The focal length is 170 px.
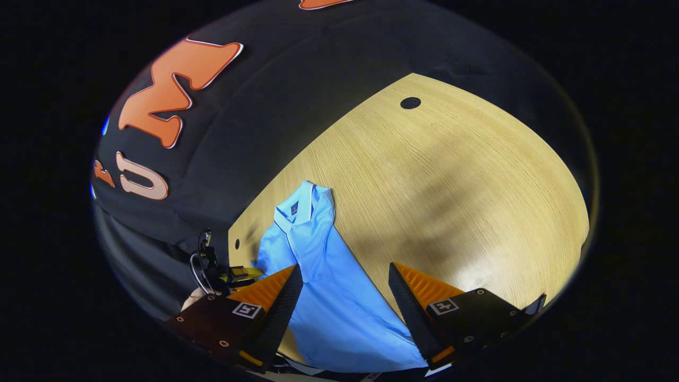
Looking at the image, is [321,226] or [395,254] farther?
[321,226]

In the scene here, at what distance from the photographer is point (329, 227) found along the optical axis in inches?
13.06

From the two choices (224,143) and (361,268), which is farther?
(224,143)

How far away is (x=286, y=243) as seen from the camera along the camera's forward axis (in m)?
0.402

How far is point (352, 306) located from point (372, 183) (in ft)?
0.853

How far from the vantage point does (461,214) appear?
0.650 feet

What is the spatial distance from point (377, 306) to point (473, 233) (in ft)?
0.629

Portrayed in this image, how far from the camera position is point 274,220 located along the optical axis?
0.465 meters

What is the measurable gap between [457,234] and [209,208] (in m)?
0.802

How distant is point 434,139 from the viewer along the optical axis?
27.0 cm

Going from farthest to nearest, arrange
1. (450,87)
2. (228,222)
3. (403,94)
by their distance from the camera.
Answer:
(228,222) → (403,94) → (450,87)

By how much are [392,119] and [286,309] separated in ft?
1.408

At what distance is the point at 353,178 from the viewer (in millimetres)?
357

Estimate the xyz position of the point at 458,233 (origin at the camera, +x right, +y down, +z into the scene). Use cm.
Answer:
(16.4, 6.1, 19.1)

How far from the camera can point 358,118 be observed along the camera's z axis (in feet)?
1.419

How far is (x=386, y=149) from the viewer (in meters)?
0.331

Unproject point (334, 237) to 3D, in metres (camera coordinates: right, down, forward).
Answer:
(-0.010, 0.092, 0.318)
